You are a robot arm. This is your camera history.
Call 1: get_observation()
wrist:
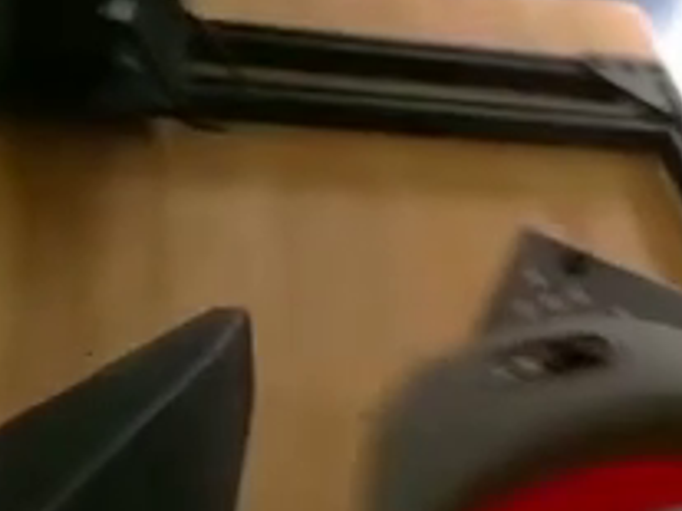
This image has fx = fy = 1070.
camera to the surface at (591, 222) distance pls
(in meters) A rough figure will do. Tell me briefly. About 0.61 meters.
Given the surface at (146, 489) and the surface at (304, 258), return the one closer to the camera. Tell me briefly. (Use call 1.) Closer: the surface at (146, 489)
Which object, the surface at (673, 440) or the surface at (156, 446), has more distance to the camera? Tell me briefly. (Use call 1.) That would be the surface at (673, 440).
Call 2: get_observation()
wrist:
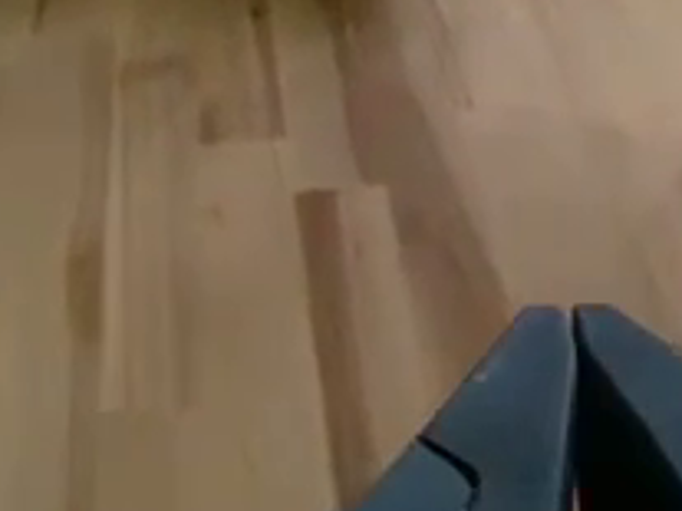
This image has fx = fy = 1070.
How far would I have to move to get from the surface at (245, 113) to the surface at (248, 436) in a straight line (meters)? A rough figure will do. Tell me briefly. ~0.19 meters
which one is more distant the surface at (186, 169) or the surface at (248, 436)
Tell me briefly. The surface at (186, 169) is the farther one.
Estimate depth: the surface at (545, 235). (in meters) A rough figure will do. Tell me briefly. It's 0.50 meters away.
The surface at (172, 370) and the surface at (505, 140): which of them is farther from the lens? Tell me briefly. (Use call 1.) The surface at (505, 140).
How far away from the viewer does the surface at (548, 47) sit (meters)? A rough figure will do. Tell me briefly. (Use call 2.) It's about 0.60 meters away.
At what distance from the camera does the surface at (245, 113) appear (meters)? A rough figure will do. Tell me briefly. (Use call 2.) Maybe 0.56 meters.
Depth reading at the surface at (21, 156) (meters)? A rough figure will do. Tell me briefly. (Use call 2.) 0.54 meters from the camera.
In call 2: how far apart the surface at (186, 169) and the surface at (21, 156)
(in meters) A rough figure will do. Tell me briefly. Just about 0.08 meters.
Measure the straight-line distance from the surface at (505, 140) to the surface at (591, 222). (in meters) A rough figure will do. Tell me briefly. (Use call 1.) Just about 0.08 meters.
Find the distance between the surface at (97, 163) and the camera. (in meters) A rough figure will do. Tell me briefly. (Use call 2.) Around 0.54 meters.
